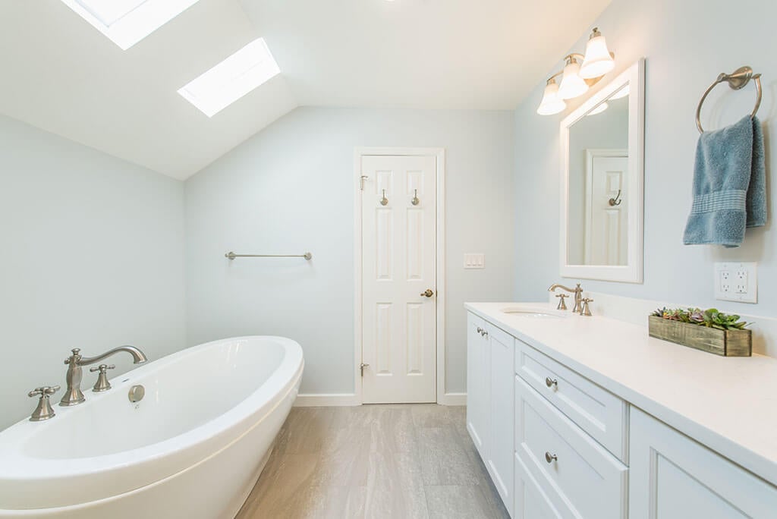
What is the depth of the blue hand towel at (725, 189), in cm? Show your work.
Opposite edges: (744, 116), (736, 247)
Real size: about 37.0 cm
Size in the image = sqrt((744 - 736)^2 + (247 - 116)^2) = 131 px
Focal length: about 290 px
Distance = focal length * real size / size in the image = 290 * 37.0 / 131 = 81.9 cm
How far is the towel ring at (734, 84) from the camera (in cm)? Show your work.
Opposite edges: (696, 109), (762, 87)
Real size: about 20.4 cm
Size in the image = sqrt((762 - 696)^2 + (109 - 87)^2) = 70 px
Distance = focal length * real size / size in the image = 290 * 20.4 / 70 = 84.5 cm
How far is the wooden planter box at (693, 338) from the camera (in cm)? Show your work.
Opposite edges: (647, 330), (752, 345)
Real size: about 30.4 cm
Size in the image = sqrt((752 - 647)^2 + (345 - 330)^2) = 106 px
Distance = focal length * real size / size in the image = 290 * 30.4 / 106 = 83.2 cm
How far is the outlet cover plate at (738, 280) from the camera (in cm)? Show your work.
Opposite edges: (714, 282), (757, 282)
Real size: about 13.0 cm
Size in the image = 757 - 714 = 43 px
Distance = focal length * real size / size in the image = 290 * 13.0 / 43 = 87.7 cm
